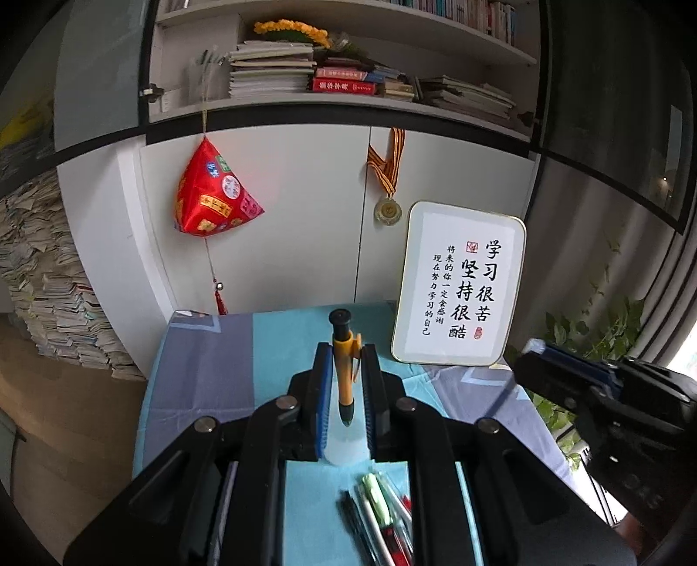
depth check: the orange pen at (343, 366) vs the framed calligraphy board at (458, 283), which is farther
The framed calligraphy board
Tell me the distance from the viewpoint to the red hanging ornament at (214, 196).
~0.405 metres
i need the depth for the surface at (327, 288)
~0.718 metres
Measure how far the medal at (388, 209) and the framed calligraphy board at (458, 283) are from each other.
~0.306 metres
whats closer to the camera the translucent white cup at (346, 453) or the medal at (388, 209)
The translucent white cup
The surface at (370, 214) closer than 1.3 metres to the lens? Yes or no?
Yes
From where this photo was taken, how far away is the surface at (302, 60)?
~0.423 metres
